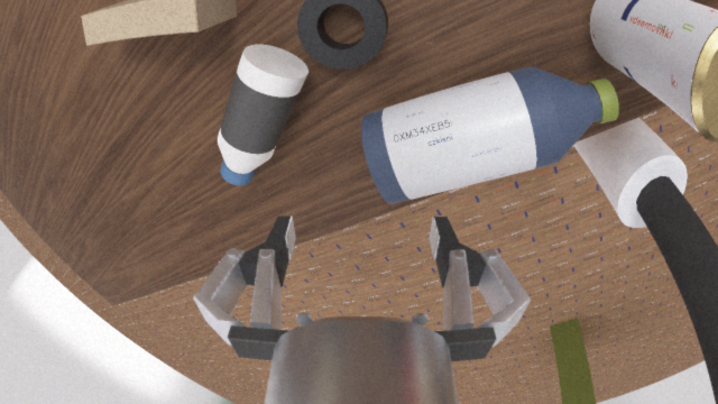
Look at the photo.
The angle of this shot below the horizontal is 49°.
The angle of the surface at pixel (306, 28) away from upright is 90°.
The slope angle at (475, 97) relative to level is 68°.
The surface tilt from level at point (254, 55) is 90°.
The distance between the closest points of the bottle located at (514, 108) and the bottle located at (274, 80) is 4.9 cm.
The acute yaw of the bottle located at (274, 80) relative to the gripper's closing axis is 62°.
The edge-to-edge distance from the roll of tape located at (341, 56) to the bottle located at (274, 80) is 1.1 cm.
